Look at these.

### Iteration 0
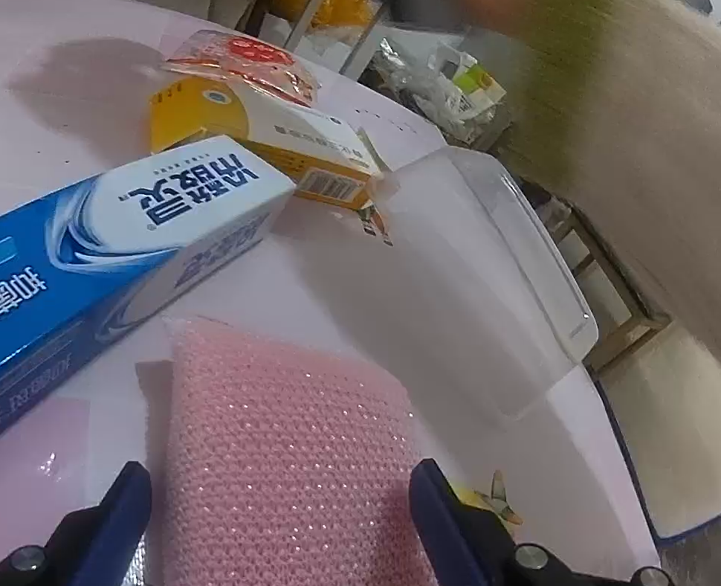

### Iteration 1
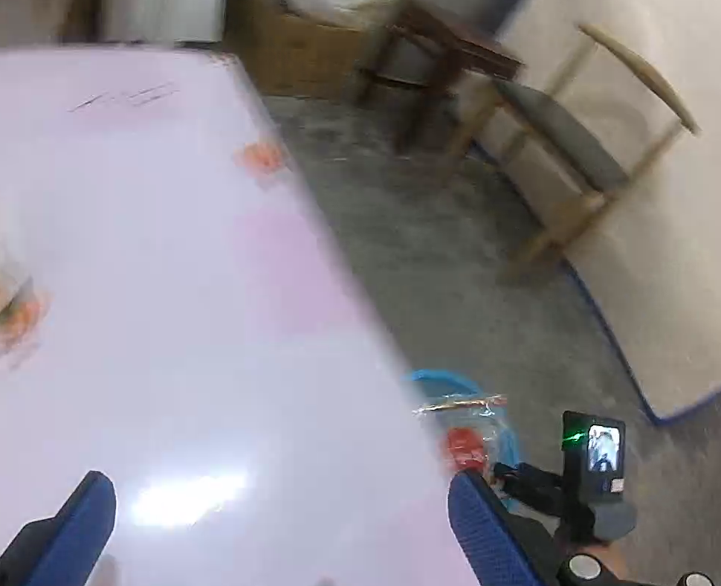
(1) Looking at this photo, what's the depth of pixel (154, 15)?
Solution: About 1139 mm.
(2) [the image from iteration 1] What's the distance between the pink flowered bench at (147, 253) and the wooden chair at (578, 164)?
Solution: About 977 mm apart.
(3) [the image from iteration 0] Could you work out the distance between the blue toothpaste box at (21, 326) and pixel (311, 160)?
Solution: Straight line: 178 mm.
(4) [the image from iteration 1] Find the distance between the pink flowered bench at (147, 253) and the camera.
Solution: 242 mm, roughly.
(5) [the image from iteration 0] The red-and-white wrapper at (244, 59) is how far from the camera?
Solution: 334 mm or so.
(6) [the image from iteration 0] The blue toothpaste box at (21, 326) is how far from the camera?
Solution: Around 87 mm.
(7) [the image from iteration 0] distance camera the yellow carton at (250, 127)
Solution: Estimated at 222 mm.
